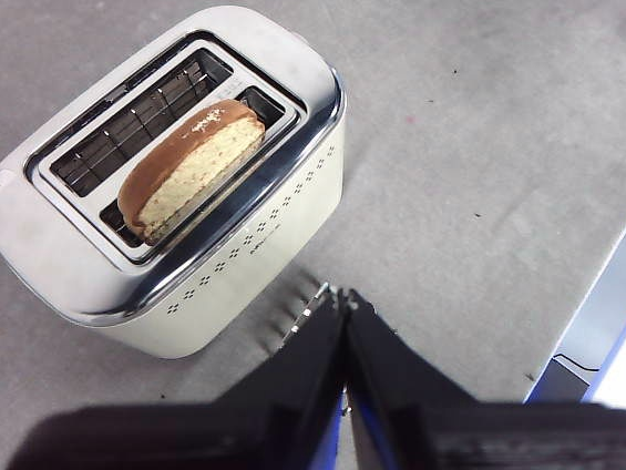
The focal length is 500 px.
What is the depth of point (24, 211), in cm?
32.8
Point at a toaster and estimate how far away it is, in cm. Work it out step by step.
Pixel: (164, 297)
Edge pixels: (50, 307), (310, 47)
Size in pixels = √((310 - 50)² + (307 - 47)²) = 368 px
Actual size ≈ 25.2 cm
Distance = focal length × actual size / size in pixels = 500 × 25.2 / 368 = 34.2 cm
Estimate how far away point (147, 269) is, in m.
0.31
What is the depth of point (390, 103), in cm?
58.4
